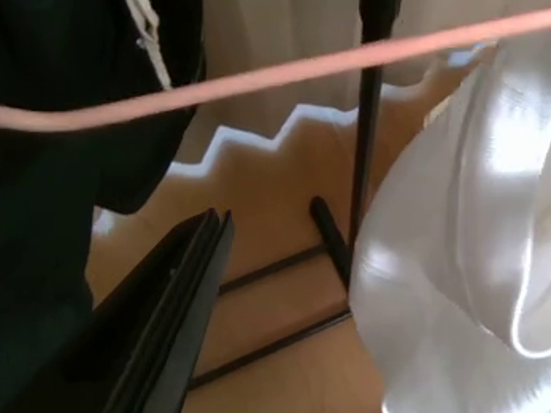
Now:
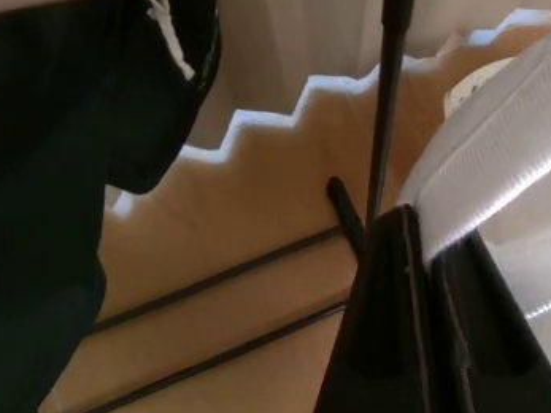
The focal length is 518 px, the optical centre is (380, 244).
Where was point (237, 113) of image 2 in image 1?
[220, 130]
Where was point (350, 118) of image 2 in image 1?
[335, 145]
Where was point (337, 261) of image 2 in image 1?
[322, 280]
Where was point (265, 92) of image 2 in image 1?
[249, 117]
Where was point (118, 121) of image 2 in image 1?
[106, 145]
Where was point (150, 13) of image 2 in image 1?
[139, 43]
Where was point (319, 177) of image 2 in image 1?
[303, 197]
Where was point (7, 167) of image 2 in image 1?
[0, 191]
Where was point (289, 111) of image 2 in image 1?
[272, 135]
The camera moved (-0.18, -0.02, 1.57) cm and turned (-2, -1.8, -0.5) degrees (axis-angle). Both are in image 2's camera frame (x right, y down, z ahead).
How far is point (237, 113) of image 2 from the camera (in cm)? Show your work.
Same point in image 1: (220, 130)
Lens distortion: small
Without the rotation = (220, 130) rotated by (2, 1.8, 0.5) degrees = (237, 111)
Shift in y = 111 - 113 = -2 px, too small to triangulate
Estimated depth ≈ 117.3 cm
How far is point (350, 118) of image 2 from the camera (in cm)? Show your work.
Same point in image 1: (335, 145)
Lens distortion: small
Without the rotation = (335, 145) rotated by (2, 1.8, 0.5) degrees = (352, 126)
Shift in y = 126 - 118 = 8 px, too small to triangulate
Estimated depth ≈ 126.4 cm
